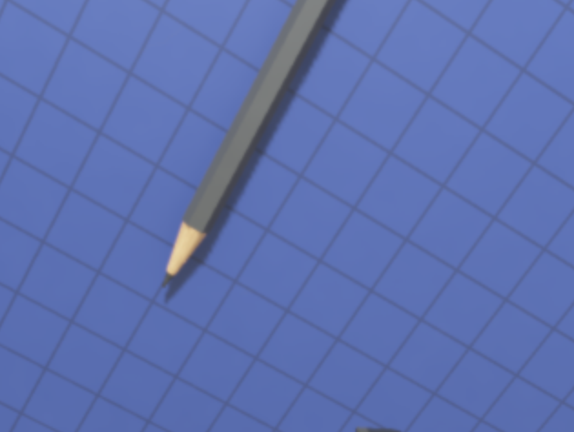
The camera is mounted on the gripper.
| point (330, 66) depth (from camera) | 16.0 centimeters |
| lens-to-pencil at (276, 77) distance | 15.1 centimeters |
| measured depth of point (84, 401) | 17.3 centimeters |
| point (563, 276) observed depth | 17.8 centimeters |
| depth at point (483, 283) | 17.6 centimeters |
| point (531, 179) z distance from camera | 17.1 centimeters |
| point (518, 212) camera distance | 17.3 centimeters |
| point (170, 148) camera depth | 16.0 centimeters |
